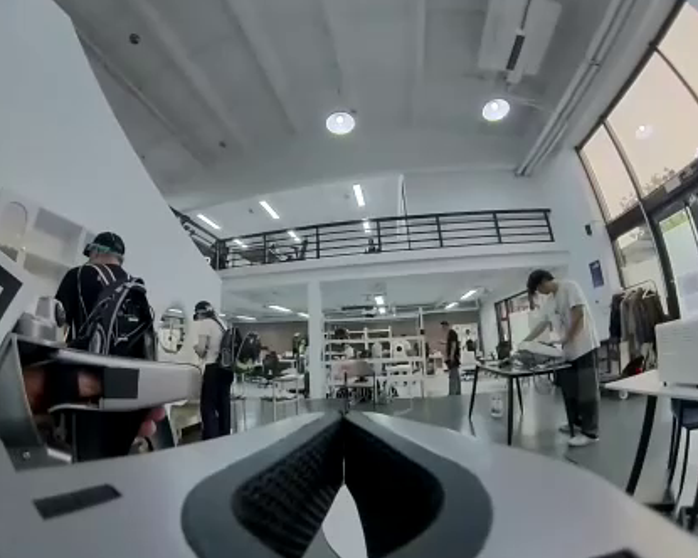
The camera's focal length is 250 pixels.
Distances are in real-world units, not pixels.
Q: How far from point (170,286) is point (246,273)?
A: 2.89 m.
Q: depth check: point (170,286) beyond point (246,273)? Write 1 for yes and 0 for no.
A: 0
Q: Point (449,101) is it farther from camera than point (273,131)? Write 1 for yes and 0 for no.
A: 0
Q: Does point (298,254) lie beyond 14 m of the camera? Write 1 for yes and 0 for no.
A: 0
